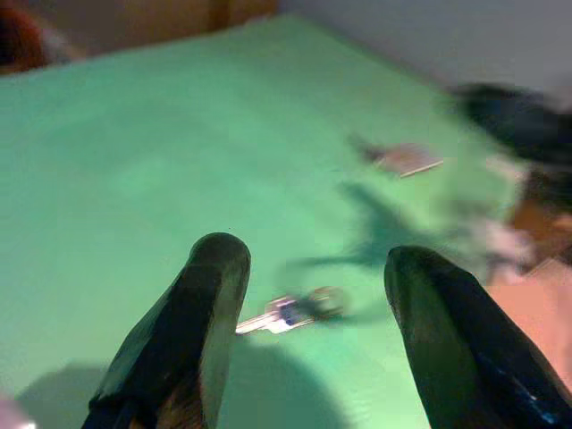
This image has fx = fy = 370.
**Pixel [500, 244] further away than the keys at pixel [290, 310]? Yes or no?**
yes

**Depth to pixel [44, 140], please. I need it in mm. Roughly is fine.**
Approximately 294 millimetres.

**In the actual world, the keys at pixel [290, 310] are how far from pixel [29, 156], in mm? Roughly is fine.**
237 millimetres or so.

